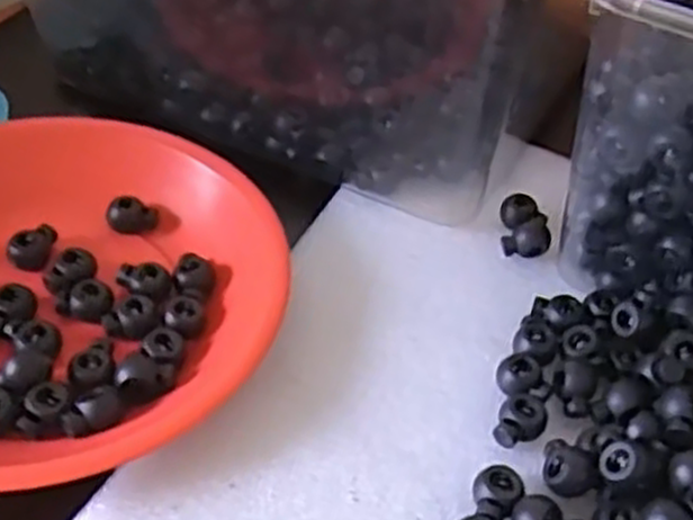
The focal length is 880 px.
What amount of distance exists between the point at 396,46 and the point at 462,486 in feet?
0.79

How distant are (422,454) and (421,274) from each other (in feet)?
0.31

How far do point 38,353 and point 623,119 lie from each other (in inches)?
9.34

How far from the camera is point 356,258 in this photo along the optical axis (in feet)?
1.31

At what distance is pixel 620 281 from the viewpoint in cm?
37.9

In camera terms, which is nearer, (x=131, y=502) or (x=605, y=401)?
(x=131, y=502)

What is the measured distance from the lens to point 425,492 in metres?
0.31

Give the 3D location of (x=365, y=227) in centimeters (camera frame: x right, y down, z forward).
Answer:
(0.9, -1.5, 41.3)

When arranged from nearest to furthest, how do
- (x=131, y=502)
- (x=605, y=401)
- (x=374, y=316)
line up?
1. (x=131, y=502)
2. (x=605, y=401)
3. (x=374, y=316)

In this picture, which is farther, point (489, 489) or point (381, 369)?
point (381, 369)

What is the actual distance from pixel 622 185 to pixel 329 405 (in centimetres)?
14.3

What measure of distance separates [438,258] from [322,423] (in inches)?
4.25

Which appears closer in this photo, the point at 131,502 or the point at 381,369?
the point at 131,502

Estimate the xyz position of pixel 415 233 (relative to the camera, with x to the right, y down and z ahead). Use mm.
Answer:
(32, -12, 413)

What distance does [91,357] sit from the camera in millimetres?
341

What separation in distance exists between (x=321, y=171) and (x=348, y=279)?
0.07m

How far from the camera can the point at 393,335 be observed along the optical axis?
0.37m

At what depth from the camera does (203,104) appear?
44.6 centimetres

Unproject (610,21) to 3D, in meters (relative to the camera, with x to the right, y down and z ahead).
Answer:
(0.094, -0.084, 0.311)

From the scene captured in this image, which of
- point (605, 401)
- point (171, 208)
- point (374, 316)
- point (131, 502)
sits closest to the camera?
point (131, 502)

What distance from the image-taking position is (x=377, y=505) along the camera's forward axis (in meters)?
0.31

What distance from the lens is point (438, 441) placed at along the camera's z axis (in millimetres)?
330

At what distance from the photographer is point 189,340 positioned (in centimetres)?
36.0
